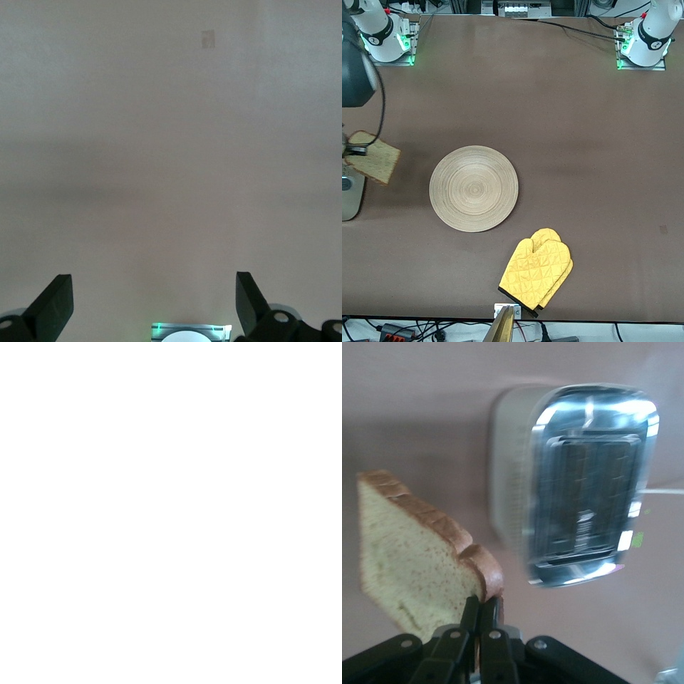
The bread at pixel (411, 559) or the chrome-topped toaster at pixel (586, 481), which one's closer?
bread

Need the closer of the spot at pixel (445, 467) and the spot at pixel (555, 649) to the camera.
spot at pixel (555, 649)

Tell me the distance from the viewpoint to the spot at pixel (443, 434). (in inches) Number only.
16.5

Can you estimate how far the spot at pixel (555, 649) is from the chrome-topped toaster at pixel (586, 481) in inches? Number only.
9.5

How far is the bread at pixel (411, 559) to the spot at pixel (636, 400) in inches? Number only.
10.9

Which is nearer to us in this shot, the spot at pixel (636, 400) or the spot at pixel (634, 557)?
spot at pixel (636, 400)

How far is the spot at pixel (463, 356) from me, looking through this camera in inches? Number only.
15.2

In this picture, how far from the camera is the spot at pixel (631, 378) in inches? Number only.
19.1

